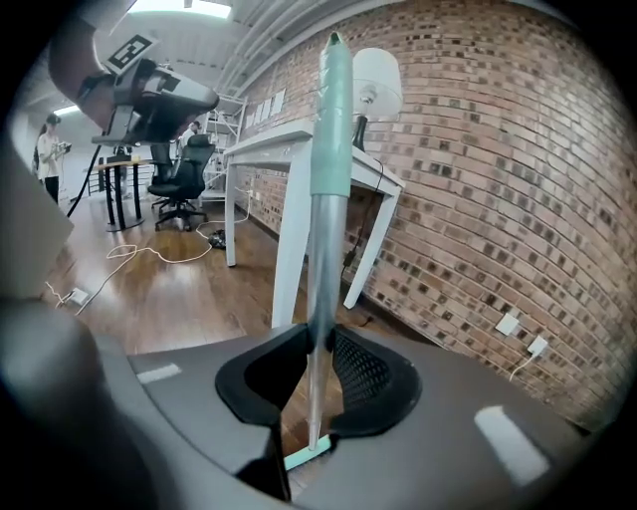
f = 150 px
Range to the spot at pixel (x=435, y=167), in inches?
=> Depth: 21.0 inches.
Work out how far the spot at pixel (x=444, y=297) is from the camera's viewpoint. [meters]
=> 0.589 meters from the camera.
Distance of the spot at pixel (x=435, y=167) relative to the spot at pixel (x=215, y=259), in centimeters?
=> My estimate is 149.7 centimeters.
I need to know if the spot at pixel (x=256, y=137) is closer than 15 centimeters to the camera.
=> no
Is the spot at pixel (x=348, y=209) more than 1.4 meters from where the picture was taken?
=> no
